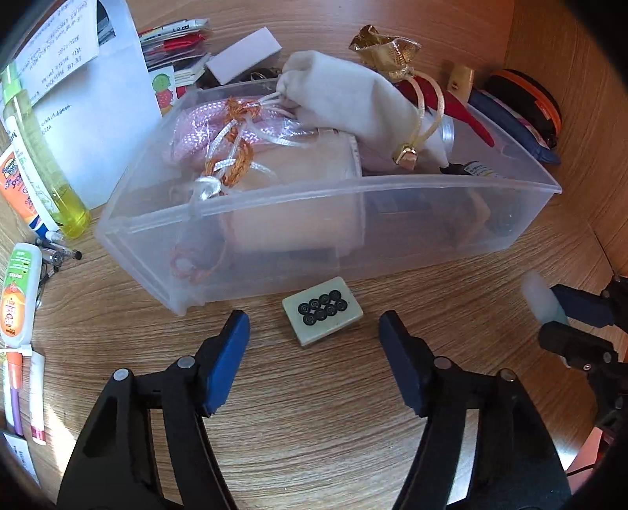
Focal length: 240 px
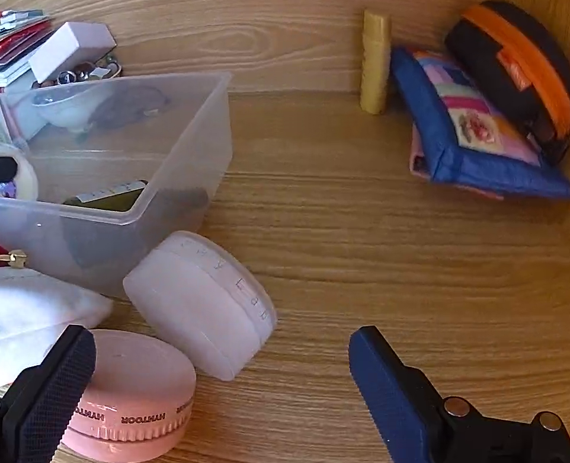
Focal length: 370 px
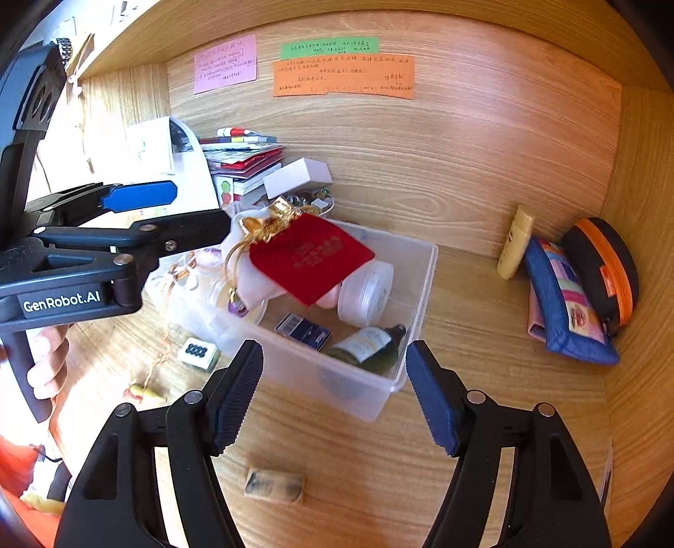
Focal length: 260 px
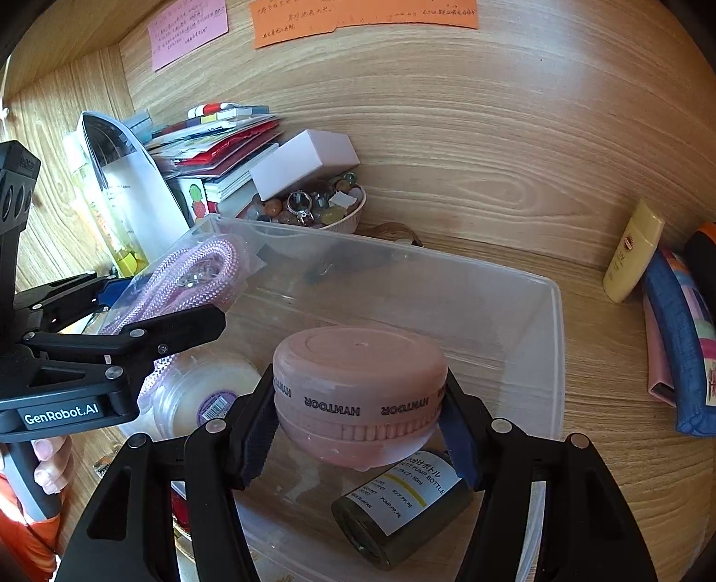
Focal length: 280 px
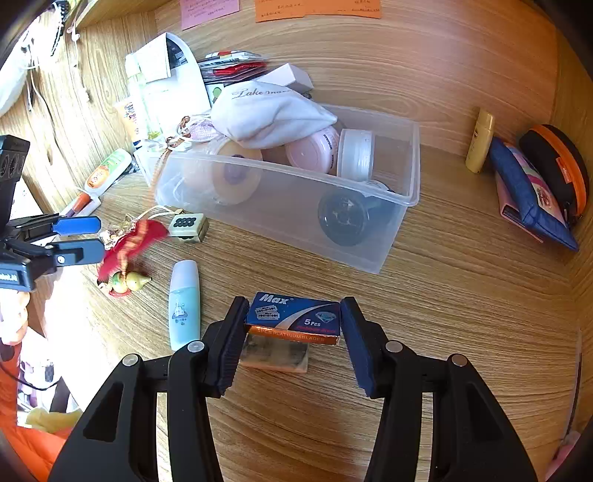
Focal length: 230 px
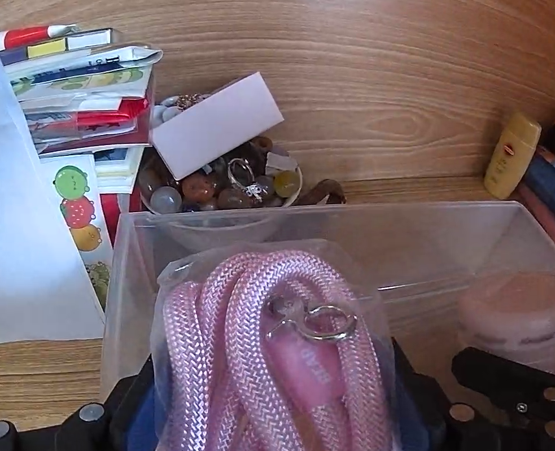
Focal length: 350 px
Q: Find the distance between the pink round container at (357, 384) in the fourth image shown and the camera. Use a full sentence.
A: From where the picture was taken, the pink round container at (357, 384) in the fourth image shown is about 7.3 cm away.
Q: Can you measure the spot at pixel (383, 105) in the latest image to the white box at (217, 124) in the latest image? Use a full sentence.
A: As the crow flies, the spot at pixel (383, 105) in the latest image to the white box at (217, 124) in the latest image is 17.0 cm.
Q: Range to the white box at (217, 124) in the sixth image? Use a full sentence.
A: The white box at (217, 124) in the sixth image sits 18.5 cm from the camera.
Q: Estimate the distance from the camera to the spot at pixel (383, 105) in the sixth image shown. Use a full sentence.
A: From where the picture was taken, the spot at pixel (383, 105) in the sixth image shown is about 28.6 cm away.
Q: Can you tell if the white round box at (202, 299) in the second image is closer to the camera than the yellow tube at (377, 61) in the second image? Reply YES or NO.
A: YES
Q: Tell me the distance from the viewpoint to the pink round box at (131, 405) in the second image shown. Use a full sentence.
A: The distance between the lens and the pink round box at (131, 405) in the second image shown is 10.5 cm.
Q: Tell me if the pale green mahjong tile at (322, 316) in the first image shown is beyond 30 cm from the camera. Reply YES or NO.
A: NO
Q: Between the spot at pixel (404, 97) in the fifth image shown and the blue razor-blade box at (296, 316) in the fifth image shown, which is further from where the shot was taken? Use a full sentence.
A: Of the blue razor-blade box at (296, 316) in the fifth image shown and the spot at pixel (404, 97) in the fifth image shown, the one sitting further away is the spot at pixel (404, 97) in the fifth image shown.
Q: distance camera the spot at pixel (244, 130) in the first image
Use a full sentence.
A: The spot at pixel (244, 130) in the first image appears at a camera distance of 8.8 cm.
